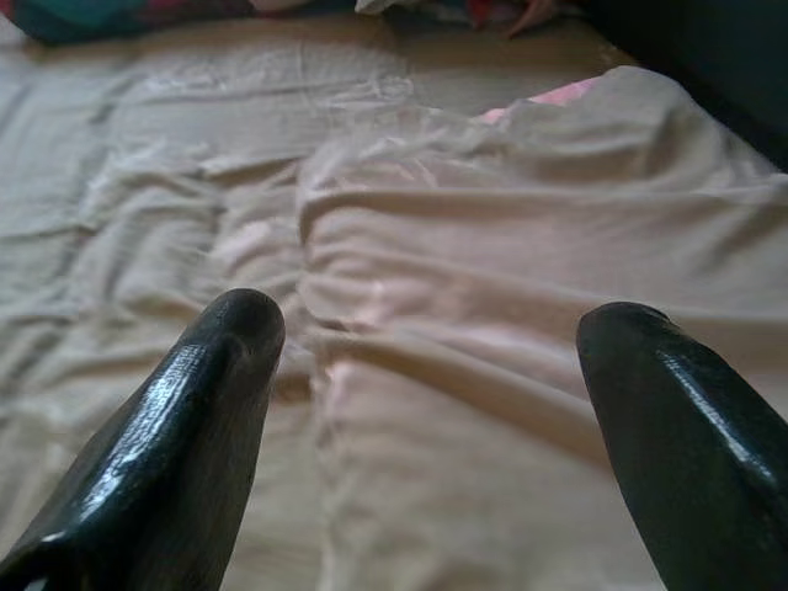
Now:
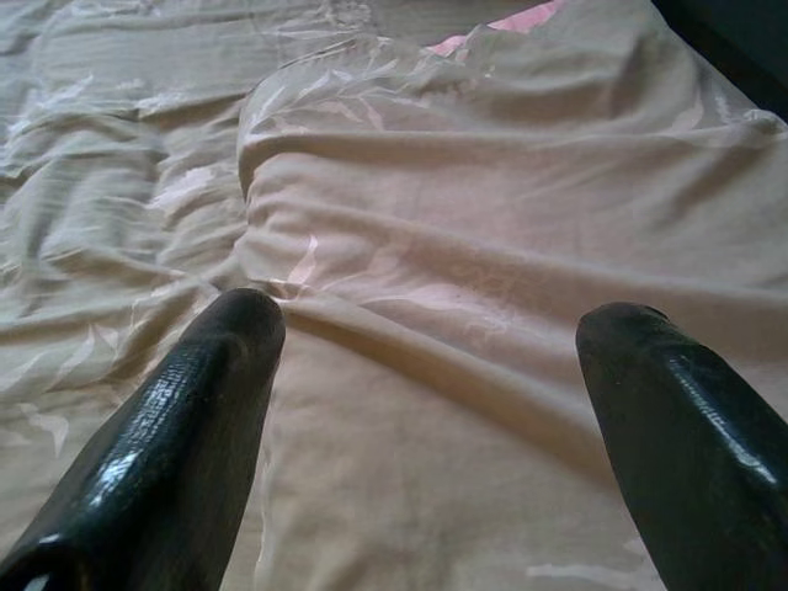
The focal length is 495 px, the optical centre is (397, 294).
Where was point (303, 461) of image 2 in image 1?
[380, 482]
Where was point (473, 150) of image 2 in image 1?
[523, 205]
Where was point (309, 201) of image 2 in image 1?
[372, 249]
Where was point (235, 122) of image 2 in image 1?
[292, 181]
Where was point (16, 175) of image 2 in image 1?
[94, 226]
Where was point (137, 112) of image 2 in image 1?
[202, 172]
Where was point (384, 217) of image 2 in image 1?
[445, 263]
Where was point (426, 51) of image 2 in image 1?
[474, 120]
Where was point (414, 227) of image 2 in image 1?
[473, 272]
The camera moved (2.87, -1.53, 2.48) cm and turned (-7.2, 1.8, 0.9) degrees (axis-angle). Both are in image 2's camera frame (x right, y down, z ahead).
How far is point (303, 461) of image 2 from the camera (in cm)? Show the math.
Match in image 1: (380, 482)
Lens distortion: small
Without the rotation = (380, 482) rotated by (7.2, -1.8, -0.9) degrees = (368, 414)
Shift in x = 368 − 303 = 65 px
Pixels from centre = 368 − 397 = -29 px
Depth = (focal length × move right − pixels from centre × move ahead) ÷ shift = (495 × 2.87 − (-29) × 2.48) ÷ 65 = (1420.65 − (-71.92)) ÷ 65 = 1492.57 ÷ 65 = 23.0 cm
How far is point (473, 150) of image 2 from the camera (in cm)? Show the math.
Match in image 1: (523, 205)
Lens distortion: small
Without the rotation = (523, 205) rotated by (7.2, -1.8, -0.9) degrees = (508, 138)
Shift in x = 508 − 473 = 35 px
Pixels from centre = 508 − 397 = 111 px
Depth = (focal length × move right − pixels from centre × move ahead) ÷ shift = (495 × 2.87 − 111 × 2.48) ÷ 35 = (1420.65 − 275.28) ÷ 35 = 1145.37 ÷ 35 = 32.7 cm
